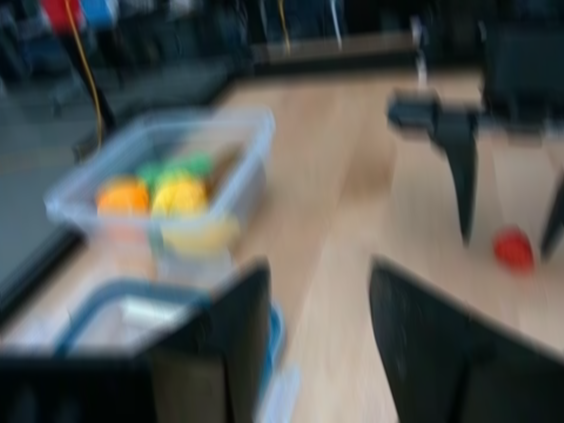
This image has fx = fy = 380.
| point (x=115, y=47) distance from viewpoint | 3.5m |
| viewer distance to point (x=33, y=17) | 2.9m |
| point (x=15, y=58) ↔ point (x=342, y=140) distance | 4.4m |
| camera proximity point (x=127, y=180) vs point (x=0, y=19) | point (x=127, y=180) |
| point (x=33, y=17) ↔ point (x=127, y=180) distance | 3.3m |
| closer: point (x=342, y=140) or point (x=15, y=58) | point (x=342, y=140) |
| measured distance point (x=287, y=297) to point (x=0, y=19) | 4.2m |
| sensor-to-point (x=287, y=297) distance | 0.3m |
